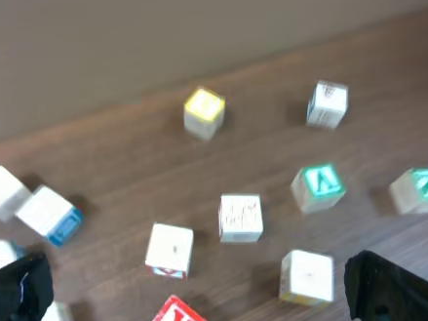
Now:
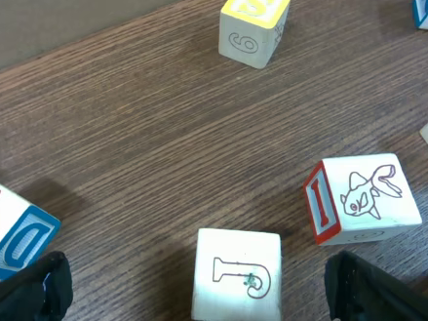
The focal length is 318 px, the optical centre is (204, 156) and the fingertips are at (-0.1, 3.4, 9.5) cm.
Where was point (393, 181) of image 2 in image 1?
[253, 210]
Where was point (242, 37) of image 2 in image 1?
[196, 122]
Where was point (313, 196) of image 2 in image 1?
[219, 215]
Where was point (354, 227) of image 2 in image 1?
[228, 231]
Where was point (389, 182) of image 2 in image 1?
[251, 210]
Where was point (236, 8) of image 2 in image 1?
[192, 107]
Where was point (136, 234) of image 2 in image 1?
[124, 228]
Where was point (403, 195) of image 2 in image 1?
[256, 217]
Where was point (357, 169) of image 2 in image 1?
[238, 202]
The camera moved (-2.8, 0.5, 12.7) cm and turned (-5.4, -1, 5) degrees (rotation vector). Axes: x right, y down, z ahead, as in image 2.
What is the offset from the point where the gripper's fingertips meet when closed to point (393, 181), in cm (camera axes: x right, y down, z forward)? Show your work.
Match in image 1: (253, 210)
Lens distortion: small
Corrected for the turn = (253, 210) rotated by (5.4, 1, -5) degrees = (261, 175)
Shift in x = 261 - 393 = -132 px
Pixels from centre = 261 - 204 = 57 px
Depth = (focal length * move right - pixels from centre * move ahead) / shift = (318 * (-2.8) - 57 * 12.7) / (-132) = (-890.4 - 723.9) / (-132) = -1614.3 / (-132) = 12.2 cm
Right of the camera = (x - centre x) * depth / focal length = (393 - 204) * 12.2 / 318 = 7.3 cm
Down from the camera = (y - centre y) * depth / focal length = (181 - 156) * 12.2 / 318 = 1.0 cm
From the fingertips = (right, down, depth) - fingertips = (7.3, 1.0, 12.2) - (-0.1, 3.4, 9.5) = (7.4, -2.4, 2.7) cm
Between the fingers? no
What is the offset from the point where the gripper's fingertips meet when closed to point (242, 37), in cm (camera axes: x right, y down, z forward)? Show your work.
Match in image 1: (196, 122)
Lens distortion: small
Corrected for the turn = (196, 122) rotated by (5.4, 1, -5) degrees = (197, 92)
Shift in y = 92 - 37 = 55 px
Pixels from centre = 92 - 156 = -64 px
Depth = (focal length * move down - pixels from centre * move ahead) / shift = (318 * 0.5 - (-64) * 12.7) / 55 = (159 - (-812.8)) / 55 = 971.8 / 55 = 17.7 cm
Right of the camera = (x - centre x) * depth / focal length = (242 - 204) * 17.7 / 318 = 2.1 cm
Down from the camera = (y - centre y) * depth / focal length = (37 - 156) * 17.7 / 318 = -6.6 cm
From the fingertips = (right, down, depth) - fingertips = (2.1, -6.6, 17.7) - (-0.1, 3.4, 9.5) = (2.2, -10.0, 8.2) cm
Between the fingers? no
